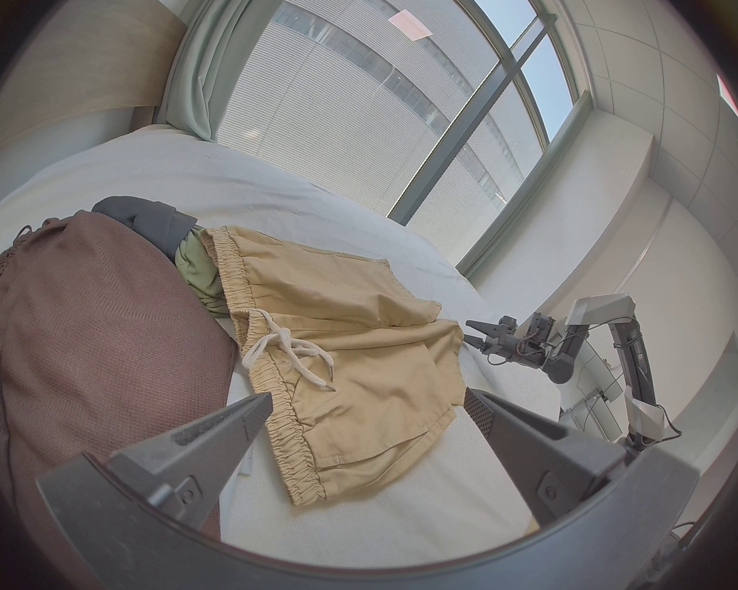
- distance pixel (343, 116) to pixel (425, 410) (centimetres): 135
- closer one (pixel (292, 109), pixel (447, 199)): pixel (292, 109)
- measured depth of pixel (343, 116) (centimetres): 92
